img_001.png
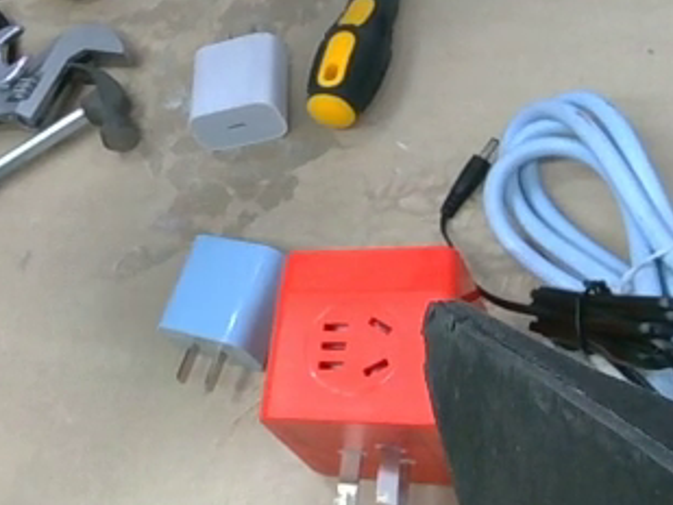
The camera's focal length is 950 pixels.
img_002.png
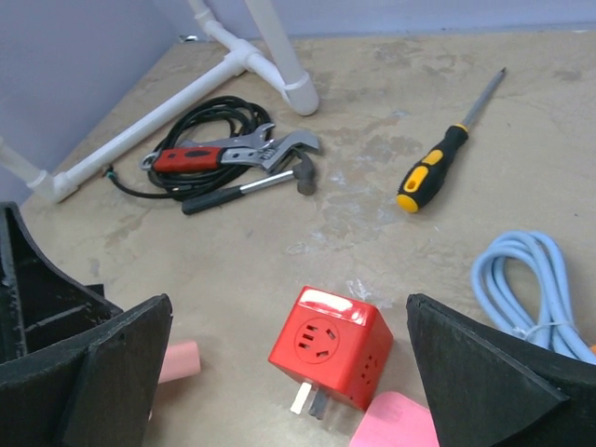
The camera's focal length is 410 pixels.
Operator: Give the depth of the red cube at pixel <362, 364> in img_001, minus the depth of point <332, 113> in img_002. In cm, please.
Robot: -19.1 cm
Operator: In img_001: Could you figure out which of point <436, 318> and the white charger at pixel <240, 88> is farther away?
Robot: The white charger at pixel <240, 88>
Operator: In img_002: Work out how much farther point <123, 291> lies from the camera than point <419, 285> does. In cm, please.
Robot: Roughly 12.9 cm
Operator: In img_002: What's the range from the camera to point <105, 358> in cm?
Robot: Roughly 9.3 cm
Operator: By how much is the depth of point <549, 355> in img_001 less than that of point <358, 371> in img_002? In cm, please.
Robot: 13.0 cm
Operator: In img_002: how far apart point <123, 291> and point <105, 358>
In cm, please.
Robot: Roughly 38.9 cm
